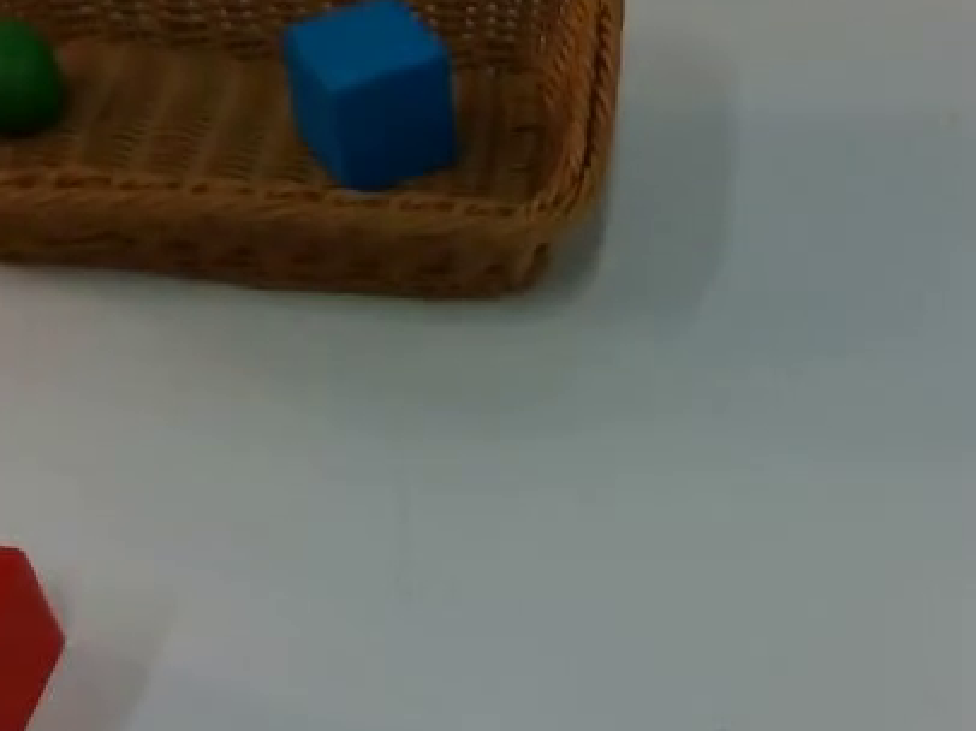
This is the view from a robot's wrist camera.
**If you extend the line from the blue block near (x=371, y=73) through the green ball beyond the green ball, does it keep heading left or right horizontally?**
left

**Should I tell a person facing the camera to turn to their left from the blue block near (x=371, y=73) to find the green ball?**
no

**If this photo were placed immediately to the right of another photo, would the basket near (x=150, y=32) be closer to the join than to this photo's outer edge?**
yes

